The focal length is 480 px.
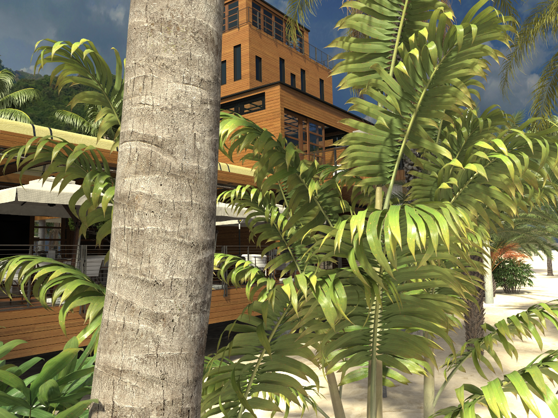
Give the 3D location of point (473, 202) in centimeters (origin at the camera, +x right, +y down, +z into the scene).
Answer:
(147, 2, 366)

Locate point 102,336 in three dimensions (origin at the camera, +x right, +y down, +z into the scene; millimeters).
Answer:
(-651, 504, 1778)

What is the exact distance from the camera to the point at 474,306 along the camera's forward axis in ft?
38.5

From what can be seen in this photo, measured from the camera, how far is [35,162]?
10.2 feet

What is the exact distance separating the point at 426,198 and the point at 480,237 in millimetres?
1163

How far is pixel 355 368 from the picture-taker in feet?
34.5

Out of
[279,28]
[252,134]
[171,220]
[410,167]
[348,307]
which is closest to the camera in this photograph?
[171,220]

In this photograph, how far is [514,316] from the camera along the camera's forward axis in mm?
4627

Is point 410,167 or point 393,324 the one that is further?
point 410,167

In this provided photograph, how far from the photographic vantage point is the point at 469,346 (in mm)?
5033

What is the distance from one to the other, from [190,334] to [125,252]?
38 cm

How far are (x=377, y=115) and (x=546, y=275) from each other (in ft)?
170

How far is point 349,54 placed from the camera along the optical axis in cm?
366

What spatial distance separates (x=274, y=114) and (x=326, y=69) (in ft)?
69.0

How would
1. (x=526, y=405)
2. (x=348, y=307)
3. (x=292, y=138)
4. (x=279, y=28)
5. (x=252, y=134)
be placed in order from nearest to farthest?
1. (x=526, y=405)
2. (x=348, y=307)
3. (x=252, y=134)
4. (x=292, y=138)
5. (x=279, y=28)

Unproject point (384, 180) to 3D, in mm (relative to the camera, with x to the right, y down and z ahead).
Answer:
(753, -134, 3432)

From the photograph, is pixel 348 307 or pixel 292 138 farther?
pixel 292 138

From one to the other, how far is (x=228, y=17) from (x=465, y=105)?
29883 mm

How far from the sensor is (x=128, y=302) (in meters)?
1.72

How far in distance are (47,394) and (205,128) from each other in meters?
1.36

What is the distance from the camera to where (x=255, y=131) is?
3180 millimetres

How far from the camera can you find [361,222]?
211 centimetres

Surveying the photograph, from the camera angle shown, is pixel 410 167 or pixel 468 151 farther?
pixel 410 167
